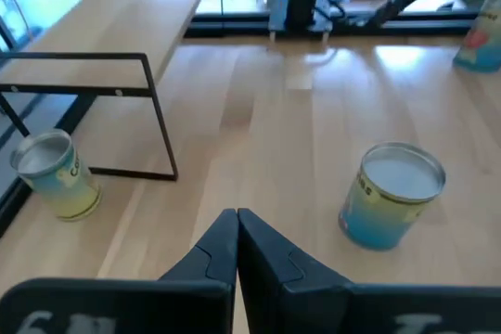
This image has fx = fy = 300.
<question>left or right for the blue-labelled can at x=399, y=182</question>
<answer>right</answer>
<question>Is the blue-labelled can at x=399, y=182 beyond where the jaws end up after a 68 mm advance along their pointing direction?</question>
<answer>Yes.</answer>
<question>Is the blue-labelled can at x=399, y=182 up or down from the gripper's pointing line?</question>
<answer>Down.</answer>
